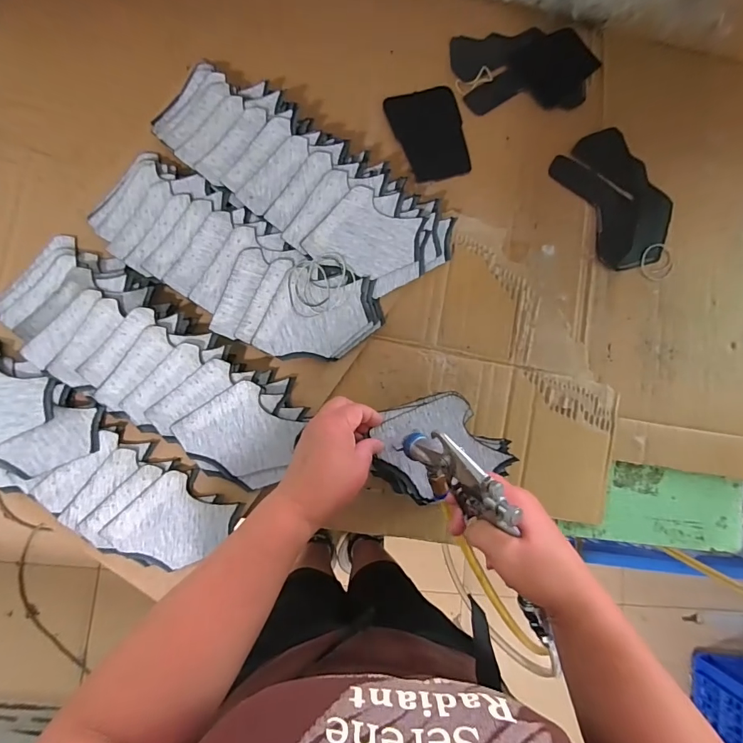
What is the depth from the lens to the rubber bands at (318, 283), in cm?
49.4
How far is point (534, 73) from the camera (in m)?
0.58
